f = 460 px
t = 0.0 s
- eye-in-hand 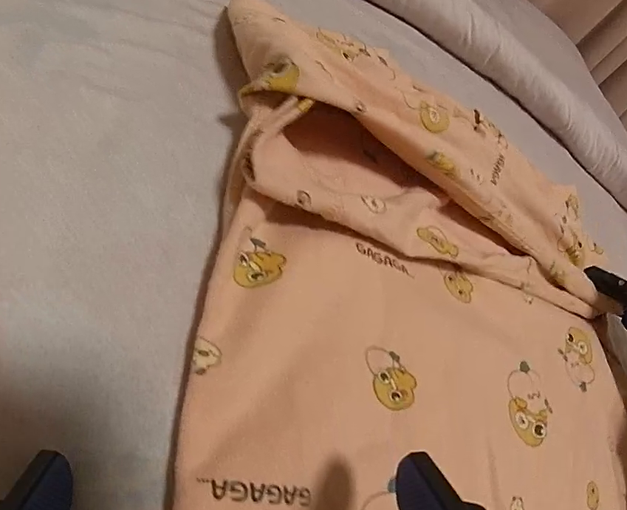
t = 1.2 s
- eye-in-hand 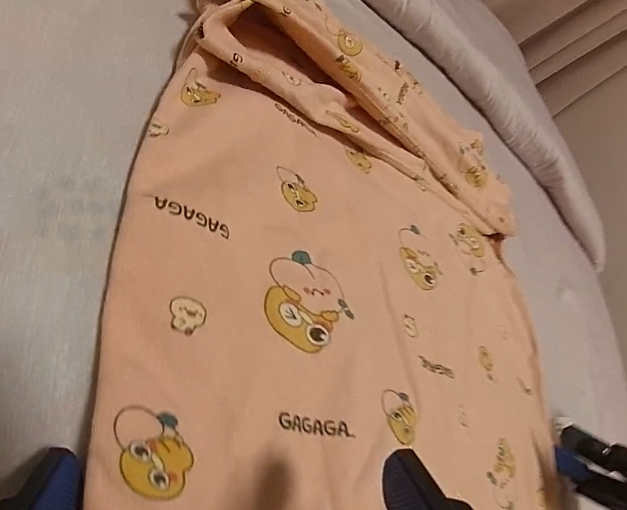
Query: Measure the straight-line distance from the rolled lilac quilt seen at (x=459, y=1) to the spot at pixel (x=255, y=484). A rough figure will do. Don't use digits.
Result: One thousand one hundred twenty-nine millimetres.
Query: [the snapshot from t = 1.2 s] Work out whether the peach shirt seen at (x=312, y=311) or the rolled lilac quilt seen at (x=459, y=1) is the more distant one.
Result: The rolled lilac quilt.
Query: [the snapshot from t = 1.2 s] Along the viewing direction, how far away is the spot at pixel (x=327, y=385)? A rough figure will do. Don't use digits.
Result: One hundred sixty-six millimetres.
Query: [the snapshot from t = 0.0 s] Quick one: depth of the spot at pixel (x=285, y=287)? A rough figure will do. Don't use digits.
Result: One hundred fifty-seven millimetres.
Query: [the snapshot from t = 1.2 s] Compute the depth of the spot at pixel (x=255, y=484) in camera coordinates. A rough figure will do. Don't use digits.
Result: One hundred twenty-five millimetres.
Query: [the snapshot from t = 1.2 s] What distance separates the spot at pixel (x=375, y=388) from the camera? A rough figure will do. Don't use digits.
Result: One hundred eighty-two millimetres.
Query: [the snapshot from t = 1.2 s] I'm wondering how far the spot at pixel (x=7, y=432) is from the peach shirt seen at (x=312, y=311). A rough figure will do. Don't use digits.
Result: One hundred twenty millimetres.
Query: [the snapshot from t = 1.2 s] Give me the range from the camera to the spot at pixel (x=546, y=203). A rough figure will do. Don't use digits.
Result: Seven hundred forty millimetres.
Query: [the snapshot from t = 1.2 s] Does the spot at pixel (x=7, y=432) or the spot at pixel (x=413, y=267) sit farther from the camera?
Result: The spot at pixel (x=413, y=267).
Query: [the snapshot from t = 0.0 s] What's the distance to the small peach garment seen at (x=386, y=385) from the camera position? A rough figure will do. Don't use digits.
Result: One hundred fifty-seven millimetres.
